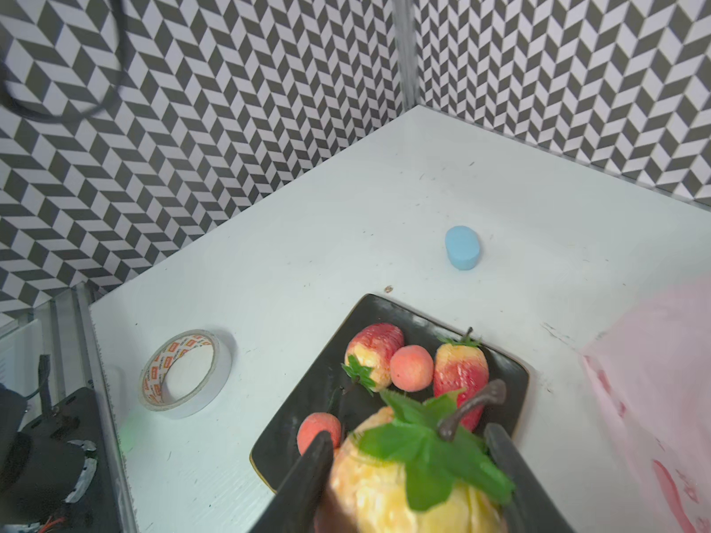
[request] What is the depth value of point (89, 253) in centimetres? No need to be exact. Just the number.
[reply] 50
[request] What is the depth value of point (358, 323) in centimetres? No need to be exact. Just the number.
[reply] 36
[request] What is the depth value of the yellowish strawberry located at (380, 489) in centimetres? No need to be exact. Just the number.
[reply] 7
